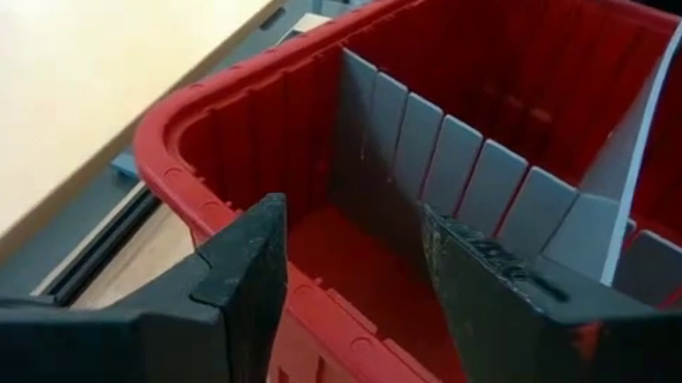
So how far away from us is the grey divider at [660, 265] in this picture? Answer in a sentence.
Answer:
The grey divider at [660, 265] is at a depth of 0.245 meters.
Should the end effector go left or right so it's aligned with the grey divider at [660, 265]? Answer in a sentence.
Answer:
For alignment with the grey divider at [660, 265], the direction of travel is right.
How much up-down offset separates the grey divider at [660, 265] from the TCP's approach line in the tool frame? Answer in a sentence.
Answer:
The vertical component of the grey divider at [660, 265]'s offset from the gripper axis, in the wrist image, is 0.096 meters down.
